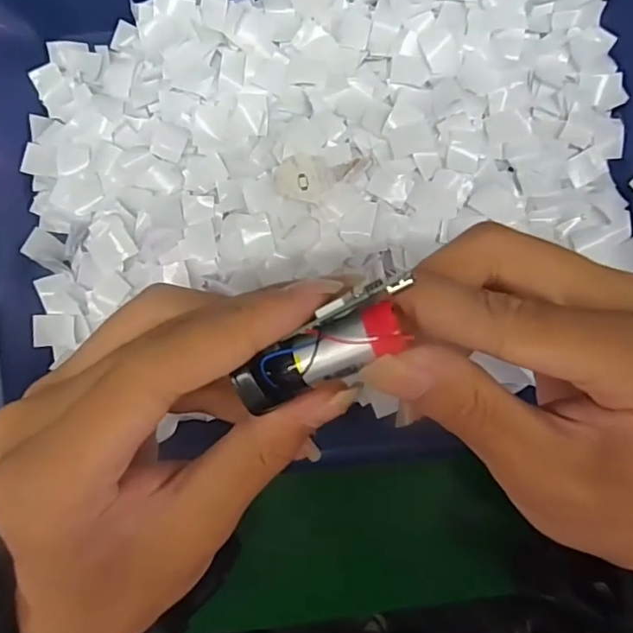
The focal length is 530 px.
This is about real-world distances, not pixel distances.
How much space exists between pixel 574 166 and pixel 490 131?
4.5 centimetres

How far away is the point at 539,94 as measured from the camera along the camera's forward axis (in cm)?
24.7

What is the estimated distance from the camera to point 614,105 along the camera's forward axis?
0.250 m

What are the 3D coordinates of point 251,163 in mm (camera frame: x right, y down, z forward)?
(-32, -76, 253)

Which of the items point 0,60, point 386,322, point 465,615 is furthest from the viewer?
point 465,615

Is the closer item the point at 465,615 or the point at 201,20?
the point at 201,20

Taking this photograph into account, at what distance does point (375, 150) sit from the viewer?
24.9cm

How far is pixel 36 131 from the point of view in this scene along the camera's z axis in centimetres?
25.6

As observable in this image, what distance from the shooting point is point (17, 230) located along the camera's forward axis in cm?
25.3

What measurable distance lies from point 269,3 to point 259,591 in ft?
1.002

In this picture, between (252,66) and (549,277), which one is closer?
(549,277)

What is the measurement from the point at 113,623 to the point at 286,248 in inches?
6.25

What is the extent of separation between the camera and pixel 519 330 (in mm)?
133

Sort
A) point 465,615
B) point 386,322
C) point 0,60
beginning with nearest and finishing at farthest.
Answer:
1. point 386,322
2. point 0,60
3. point 465,615

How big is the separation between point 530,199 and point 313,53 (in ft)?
0.419

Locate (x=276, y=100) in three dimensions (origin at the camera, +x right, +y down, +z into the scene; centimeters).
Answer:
(-2.0, -10.8, 25.4)

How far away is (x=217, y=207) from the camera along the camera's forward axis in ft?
0.836

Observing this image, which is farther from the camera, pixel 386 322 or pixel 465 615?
pixel 465 615

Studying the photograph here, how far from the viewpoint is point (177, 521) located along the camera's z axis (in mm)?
156

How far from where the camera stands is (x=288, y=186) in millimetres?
250

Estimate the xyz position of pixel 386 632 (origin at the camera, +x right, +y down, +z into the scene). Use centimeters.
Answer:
(4.4, 19.4, 35.0)

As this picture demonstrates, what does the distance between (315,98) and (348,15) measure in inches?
1.71

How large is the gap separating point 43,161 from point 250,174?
0.100m
